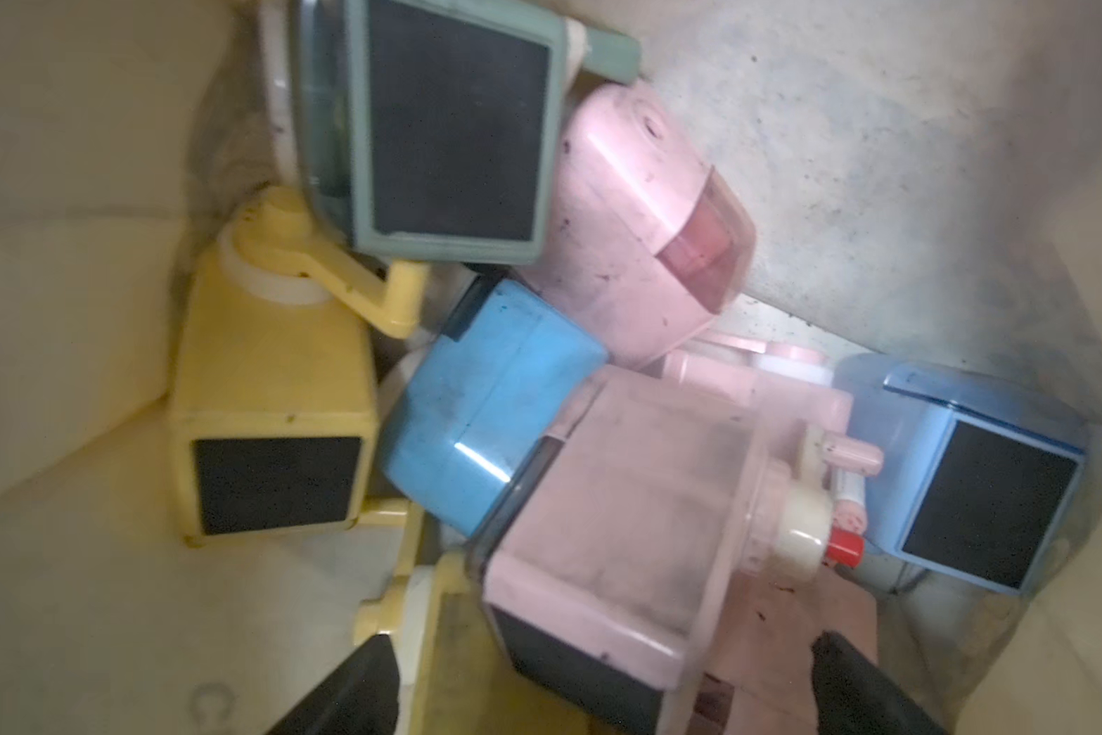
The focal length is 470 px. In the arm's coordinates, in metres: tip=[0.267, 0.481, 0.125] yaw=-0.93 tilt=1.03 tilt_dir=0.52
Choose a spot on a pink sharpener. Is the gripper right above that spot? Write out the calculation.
Pink sharpener: pixel (610, 557)
Spot straight below the gripper: (603, 663)
Offset right in the image ≈ 0.001 m
Offset up in the image ≈ 0.018 m
Image right, in the arm's axes = (cos(yaw), sin(yaw)) = (cos(-0.93), sin(-0.93)) = (0.598, -0.802)
Image up, in the arm's axes = (-sin(yaw), cos(yaw)) = (0.802, 0.598)
Move = offset right * image right + offset up * image up = 0.001 * (0.598, -0.802) + 0.018 * (0.802, 0.598) = (0.015, 0.010) m
New position = tip + move = (0.267, 0.481) + (0.015, 0.010) = (0.282, 0.491) m
Length of the move = sqrt(0.015^2 + 0.010^2) = 0.018 m
Lined up (within 0.02 m)? 0.018 < 0.02, so yes
